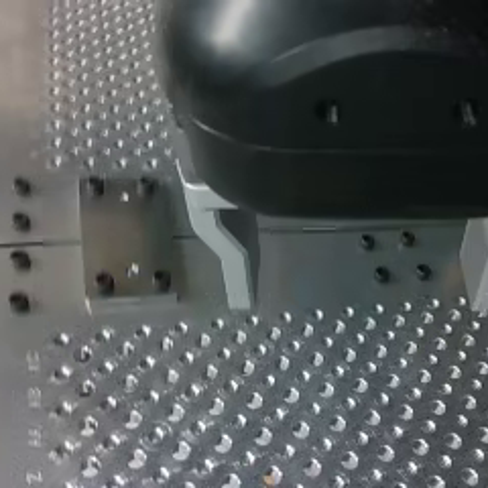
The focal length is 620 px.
Q1. will need to grip the small bolted plate at (125, 245), how wide is it
(A) 3.2 centimeters
(B) 5.1 centimeters
A1. (B) 5.1 centimeters

